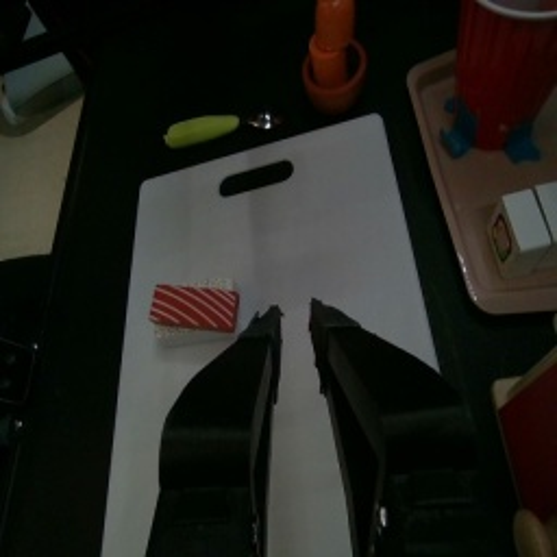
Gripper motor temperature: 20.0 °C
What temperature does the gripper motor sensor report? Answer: The gripper motor sensor reports 20.0 °C.
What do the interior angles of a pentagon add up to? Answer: 540 degrees
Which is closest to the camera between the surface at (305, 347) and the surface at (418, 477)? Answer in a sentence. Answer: Looking at the surface at (305, 347) and the surface at (418, 477), the camera sits closer to the surface at (418, 477).
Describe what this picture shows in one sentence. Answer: A black two-fingered gripper reaches over a white cutting board holding a toy piece of sushi, with a pink tray, a red cup and other items around it on a dark surface.
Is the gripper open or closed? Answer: Slightly open
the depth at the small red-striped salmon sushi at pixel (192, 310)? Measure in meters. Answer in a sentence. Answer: The distance between the camera and the small red-striped salmon sushi at pixel (192, 310) comes out to 0.286 m.
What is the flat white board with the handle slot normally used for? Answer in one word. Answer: Cutting
